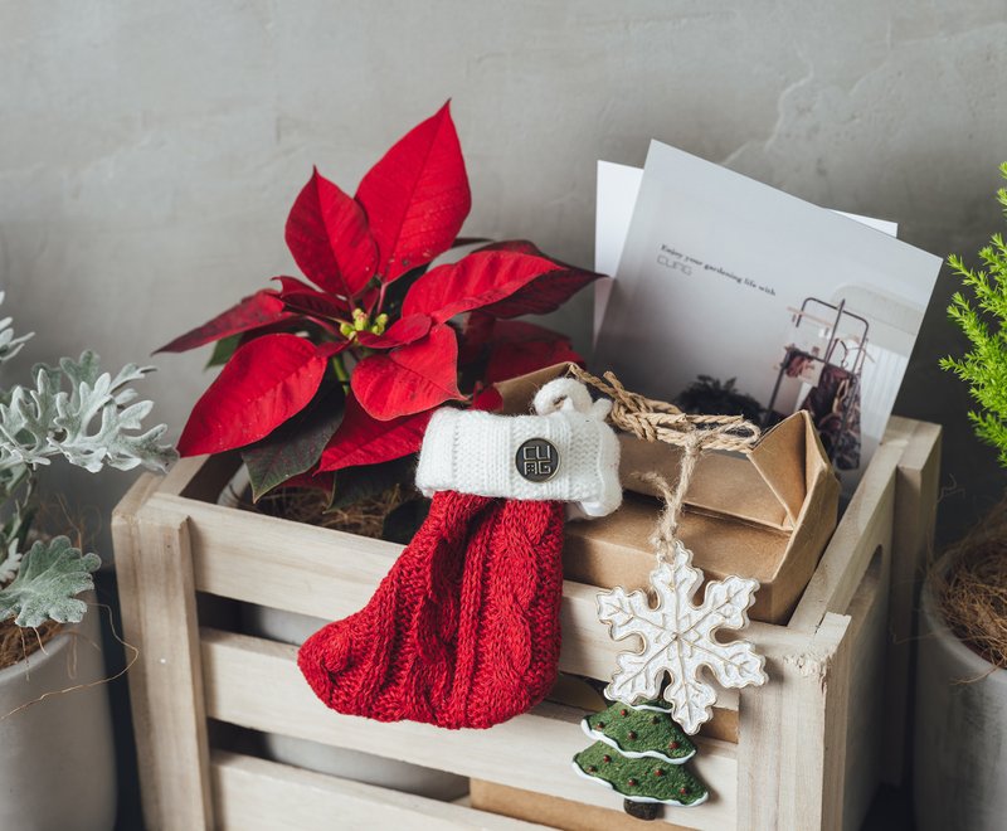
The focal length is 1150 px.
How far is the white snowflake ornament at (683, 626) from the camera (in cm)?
67.3
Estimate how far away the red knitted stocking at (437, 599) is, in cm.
71.0
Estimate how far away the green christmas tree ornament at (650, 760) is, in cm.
70.8
